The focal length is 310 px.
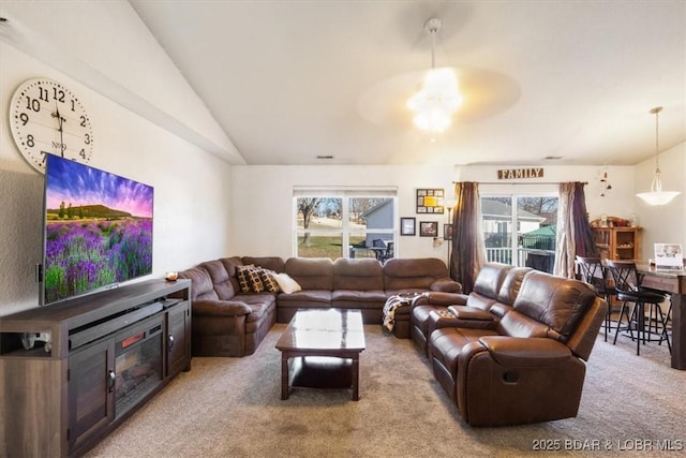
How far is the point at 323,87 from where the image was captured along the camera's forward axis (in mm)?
3443

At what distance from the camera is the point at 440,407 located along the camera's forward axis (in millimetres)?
2350

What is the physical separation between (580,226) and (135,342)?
6161 millimetres

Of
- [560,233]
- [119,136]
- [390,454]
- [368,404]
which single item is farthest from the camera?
[560,233]

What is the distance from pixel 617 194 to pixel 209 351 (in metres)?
6.72

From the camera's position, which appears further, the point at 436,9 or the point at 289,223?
the point at 289,223

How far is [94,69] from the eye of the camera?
7.25 feet

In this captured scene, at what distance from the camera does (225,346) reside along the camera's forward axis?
3.25 meters

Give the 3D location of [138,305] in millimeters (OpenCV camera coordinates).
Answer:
(-1548, 577, 2361)

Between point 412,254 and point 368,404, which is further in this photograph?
point 412,254

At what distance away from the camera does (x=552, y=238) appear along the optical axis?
18.1 feet

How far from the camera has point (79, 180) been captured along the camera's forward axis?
203cm

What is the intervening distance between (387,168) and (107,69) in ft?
13.2

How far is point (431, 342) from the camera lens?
278cm

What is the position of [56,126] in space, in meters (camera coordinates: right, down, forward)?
(-2.02, -0.73, 2.20)

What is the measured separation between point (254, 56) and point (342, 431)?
3.26 m

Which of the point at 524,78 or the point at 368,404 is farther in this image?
the point at 524,78

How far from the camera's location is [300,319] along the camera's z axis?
3.23m

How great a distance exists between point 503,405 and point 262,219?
4.45m

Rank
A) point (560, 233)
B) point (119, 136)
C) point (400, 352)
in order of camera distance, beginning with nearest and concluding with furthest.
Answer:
point (119, 136) < point (400, 352) < point (560, 233)

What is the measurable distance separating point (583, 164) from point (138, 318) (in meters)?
6.58

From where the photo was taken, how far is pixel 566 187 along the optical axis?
5223mm

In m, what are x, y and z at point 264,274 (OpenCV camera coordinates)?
(-1.16, 0.66, 4.60)
